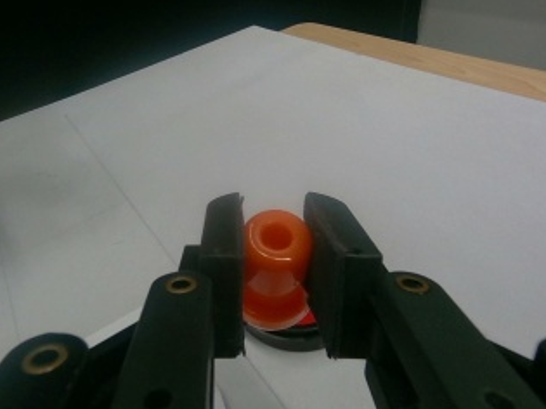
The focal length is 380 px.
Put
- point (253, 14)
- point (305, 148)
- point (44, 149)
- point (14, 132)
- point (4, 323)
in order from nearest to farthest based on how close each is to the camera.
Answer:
point (4, 323) < point (305, 148) < point (44, 149) < point (14, 132) < point (253, 14)

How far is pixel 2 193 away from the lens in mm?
296

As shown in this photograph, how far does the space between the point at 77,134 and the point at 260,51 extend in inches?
9.45

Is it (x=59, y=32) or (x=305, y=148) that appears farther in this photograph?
(x=59, y=32)

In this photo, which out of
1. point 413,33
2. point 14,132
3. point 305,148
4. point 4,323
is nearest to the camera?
point 4,323

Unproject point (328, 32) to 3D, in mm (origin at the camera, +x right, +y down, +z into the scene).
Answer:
(77, -244, 539)

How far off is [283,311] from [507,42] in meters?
1.671

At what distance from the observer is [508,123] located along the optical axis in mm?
293

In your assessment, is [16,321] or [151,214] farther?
[151,214]

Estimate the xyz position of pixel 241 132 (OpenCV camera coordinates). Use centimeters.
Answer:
(-2.8, -6.2, 32.7)

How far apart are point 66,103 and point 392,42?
403 millimetres

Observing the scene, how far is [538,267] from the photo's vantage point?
0.197 m

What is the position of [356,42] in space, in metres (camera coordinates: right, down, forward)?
(0.107, -0.210, 0.498)

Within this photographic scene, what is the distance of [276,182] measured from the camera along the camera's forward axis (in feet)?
0.881

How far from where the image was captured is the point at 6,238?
0.253m

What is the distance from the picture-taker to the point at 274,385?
0.163 metres

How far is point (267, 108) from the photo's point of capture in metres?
0.354

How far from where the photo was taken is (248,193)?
264mm

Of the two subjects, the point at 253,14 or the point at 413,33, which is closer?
the point at 253,14

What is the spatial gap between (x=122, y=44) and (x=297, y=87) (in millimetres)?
317

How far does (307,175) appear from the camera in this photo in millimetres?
272

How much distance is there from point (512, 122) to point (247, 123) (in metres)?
0.205

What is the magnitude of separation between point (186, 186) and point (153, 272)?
0.266ft
